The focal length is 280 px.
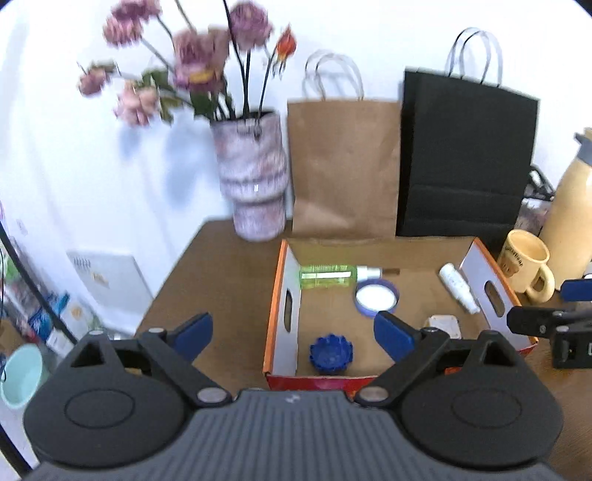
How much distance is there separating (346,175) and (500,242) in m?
0.354

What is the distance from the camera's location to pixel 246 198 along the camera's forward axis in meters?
0.479

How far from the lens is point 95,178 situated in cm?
65.0

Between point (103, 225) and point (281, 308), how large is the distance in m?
0.764

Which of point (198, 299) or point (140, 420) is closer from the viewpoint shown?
point (140, 420)

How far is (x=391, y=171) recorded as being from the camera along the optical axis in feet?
1.520

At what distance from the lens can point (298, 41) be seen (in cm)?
40.6

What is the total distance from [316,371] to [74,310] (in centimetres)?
132.0

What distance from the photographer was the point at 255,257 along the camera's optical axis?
51.1 centimetres

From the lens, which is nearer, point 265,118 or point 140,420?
point 140,420

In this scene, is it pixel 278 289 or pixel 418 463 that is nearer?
pixel 418 463

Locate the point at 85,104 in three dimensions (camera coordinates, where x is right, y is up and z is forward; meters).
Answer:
(-0.566, 0.384, 0.510)

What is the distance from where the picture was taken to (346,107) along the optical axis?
42.9cm

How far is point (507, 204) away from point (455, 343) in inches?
19.39

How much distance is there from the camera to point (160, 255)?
79.1cm

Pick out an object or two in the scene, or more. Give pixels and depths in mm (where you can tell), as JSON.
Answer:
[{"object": "black paper bag", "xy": [466, 155], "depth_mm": 384}, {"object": "blue-rimmed lid", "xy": [376, 296], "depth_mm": 397}, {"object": "brown paper bag", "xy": [344, 163], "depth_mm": 477}, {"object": "blue scalloped cap", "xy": [330, 353], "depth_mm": 314}, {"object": "green spray bottle", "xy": [326, 276], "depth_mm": 422}, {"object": "beige plug adapter", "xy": [444, 326]}]

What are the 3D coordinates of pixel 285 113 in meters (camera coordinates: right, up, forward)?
(-0.018, 0.259, 0.495)

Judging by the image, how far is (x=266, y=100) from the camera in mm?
484
